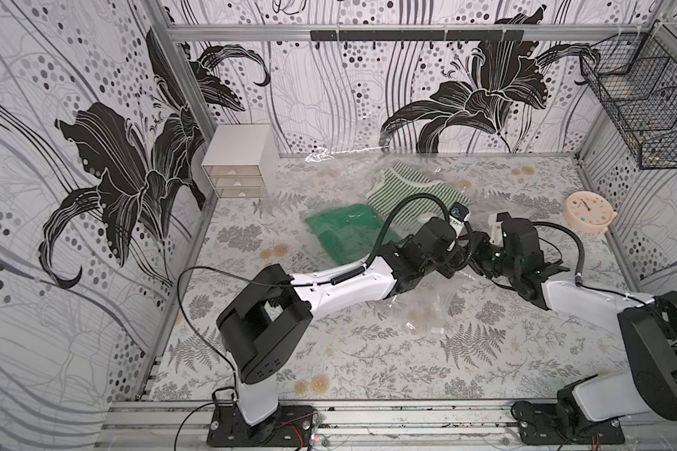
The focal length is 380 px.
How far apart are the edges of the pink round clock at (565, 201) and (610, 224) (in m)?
0.129
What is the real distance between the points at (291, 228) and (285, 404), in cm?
43.7
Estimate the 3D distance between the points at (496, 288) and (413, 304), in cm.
21.0
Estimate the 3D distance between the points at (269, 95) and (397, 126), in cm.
39.2
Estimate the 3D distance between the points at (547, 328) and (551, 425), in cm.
20.1
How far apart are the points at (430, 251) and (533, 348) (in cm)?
40.0
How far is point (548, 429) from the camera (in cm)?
74.1
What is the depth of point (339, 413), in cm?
78.3
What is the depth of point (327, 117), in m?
1.164
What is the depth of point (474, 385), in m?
0.802
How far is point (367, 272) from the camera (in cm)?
58.1
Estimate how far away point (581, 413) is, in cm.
64.1
